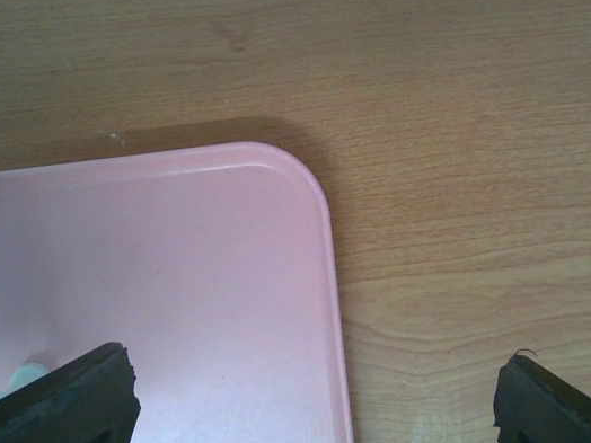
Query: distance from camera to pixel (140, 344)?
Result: The depth of pixel (140, 344) is 20.8 centimetres.
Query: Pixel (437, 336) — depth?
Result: The distance between the camera and pixel (437, 336) comes out to 19.4 centimetres.
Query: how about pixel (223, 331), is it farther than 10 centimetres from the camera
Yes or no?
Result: yes
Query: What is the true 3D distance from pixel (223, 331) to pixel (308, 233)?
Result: Going straight from pixel (223, 331) to pixel (308, 233) covers 6.0 centimetres.
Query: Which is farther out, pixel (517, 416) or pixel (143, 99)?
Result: Given pixel (517, 416) and pixel (143, 99), the farther one from the lens is pixel (143, 99).
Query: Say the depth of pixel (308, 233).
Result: The camera is separated from pixel (308, 233) by 19.4 centimetres.
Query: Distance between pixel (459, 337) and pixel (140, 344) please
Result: The distance from pixel (459, 337) to pixel (140, 344) is 14.6 centimetres.
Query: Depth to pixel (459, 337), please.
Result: Pixel (459, 337) has a depth from the camera of 19.3 centimetres.
